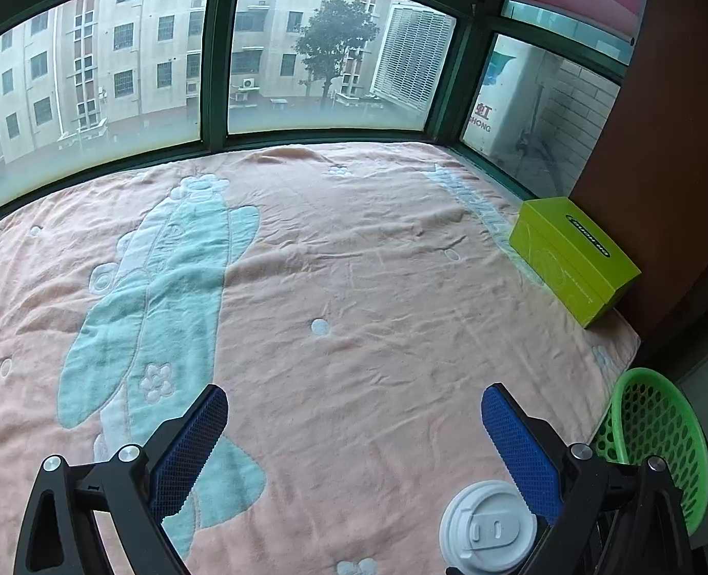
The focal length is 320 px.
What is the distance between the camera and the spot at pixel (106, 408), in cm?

20.2 cm

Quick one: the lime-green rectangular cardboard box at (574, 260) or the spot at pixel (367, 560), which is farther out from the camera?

the lime-green rectangular cardboard box at (574, 260)

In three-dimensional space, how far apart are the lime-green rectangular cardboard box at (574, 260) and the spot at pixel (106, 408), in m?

0.589 m

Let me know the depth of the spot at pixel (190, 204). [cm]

42.3 cm

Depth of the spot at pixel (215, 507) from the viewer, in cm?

17.4 cm

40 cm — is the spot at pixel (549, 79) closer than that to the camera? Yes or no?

no

